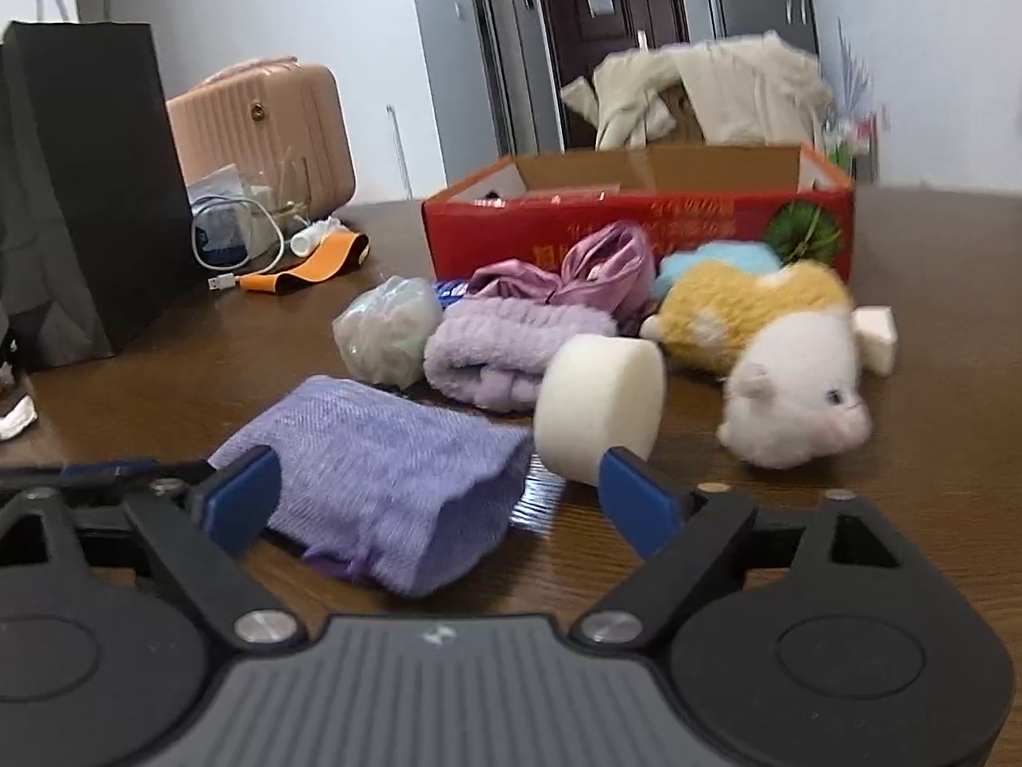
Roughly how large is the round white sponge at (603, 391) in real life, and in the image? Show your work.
Real size ≈ 5.6 cm
Endpoints: (582, 481), (616, 337)
Size in the image = √((616 − 582)² + (481 − 337)²) = 148 px
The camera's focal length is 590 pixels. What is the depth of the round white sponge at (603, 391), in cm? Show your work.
Depth = focal length × real size / size in the image = 590 × 5.6 / 148 = 22.3 cm
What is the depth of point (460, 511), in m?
0.184
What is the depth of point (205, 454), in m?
0.303
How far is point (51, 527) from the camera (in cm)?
6.6
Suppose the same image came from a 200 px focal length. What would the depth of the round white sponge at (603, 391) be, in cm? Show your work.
Depth = focal length × real size / size in the image = 200 × 5.6 / 148 = 7.6 cm
